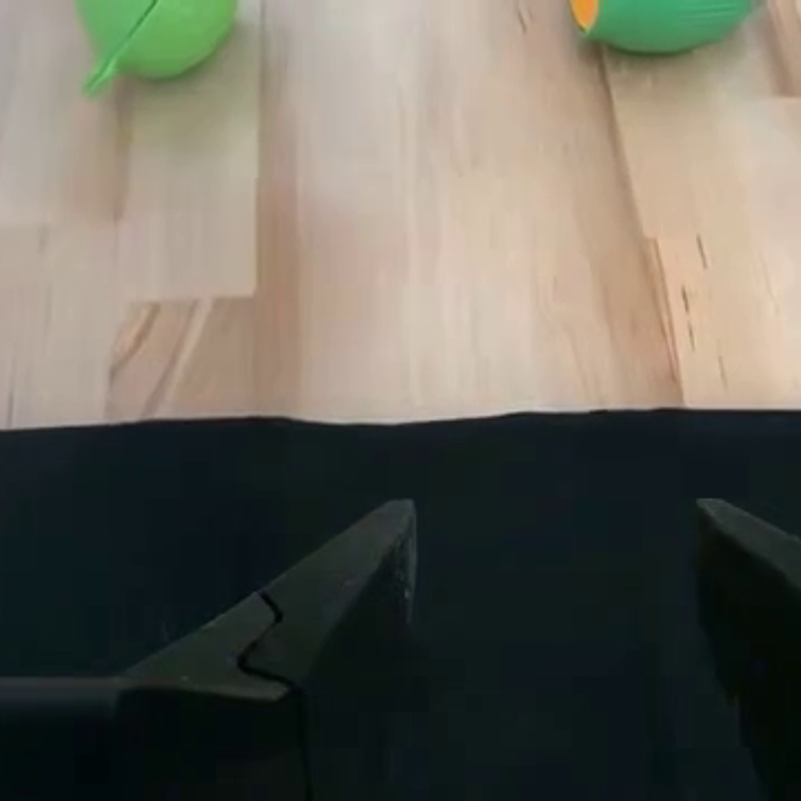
The black cloth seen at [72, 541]: offset from the fingertips, in the hand frame (millimetres)? Roughly is fine.

left by 125, then down by 46, then forward by 72

